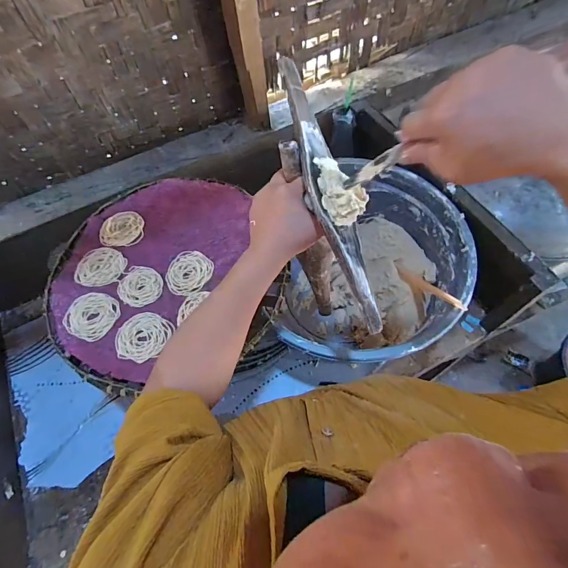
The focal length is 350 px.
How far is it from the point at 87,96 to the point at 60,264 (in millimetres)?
376

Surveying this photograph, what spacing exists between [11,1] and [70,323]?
20.15 inches

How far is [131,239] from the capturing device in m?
0.601

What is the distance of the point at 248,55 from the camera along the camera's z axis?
693 mm

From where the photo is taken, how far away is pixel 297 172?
37.6 centimetres

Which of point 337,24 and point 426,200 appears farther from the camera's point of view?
point 337,24

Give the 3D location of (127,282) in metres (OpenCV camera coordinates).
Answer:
(-0.253, -0.002, 0.560)

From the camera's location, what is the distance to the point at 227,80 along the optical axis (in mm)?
814

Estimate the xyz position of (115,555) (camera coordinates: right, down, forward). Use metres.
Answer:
(-0.099, 0.159, 0.204)

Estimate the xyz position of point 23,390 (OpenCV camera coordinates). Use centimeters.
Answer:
(-52.7, 21.6, 70.3)

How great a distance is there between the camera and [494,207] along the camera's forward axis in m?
0.788

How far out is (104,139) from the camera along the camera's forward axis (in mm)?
810

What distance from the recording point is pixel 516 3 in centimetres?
105.8

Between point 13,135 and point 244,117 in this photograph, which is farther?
point 244,117

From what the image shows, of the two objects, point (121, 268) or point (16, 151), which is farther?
point (16, 151)

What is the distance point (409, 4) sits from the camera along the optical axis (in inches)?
35.38

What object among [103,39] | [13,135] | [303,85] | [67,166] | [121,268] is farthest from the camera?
[303,85]

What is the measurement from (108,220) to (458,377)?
1362mm

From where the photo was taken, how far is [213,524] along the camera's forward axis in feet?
0.704

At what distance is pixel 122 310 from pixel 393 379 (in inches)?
16.03

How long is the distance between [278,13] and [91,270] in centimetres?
67.5

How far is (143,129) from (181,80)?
0.493 feet

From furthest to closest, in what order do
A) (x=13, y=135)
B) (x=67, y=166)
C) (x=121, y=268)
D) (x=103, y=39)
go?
(x=67, y=166), (x=13, y=135), (x=103, y=39), (x=121, y=268)
